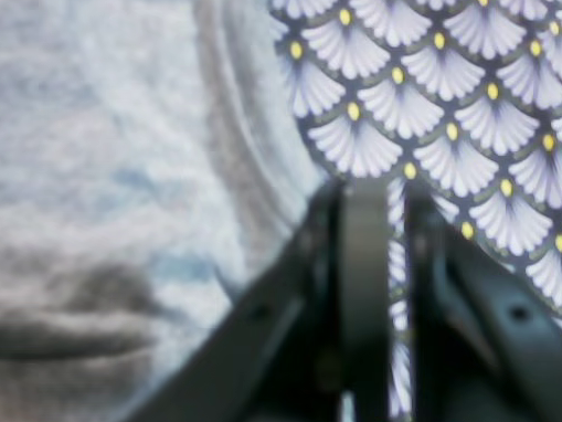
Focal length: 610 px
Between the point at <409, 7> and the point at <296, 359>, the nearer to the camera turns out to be the point at <296, 359>.
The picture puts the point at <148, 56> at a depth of 0.205 meters.
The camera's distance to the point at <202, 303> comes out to 0.177 meters.
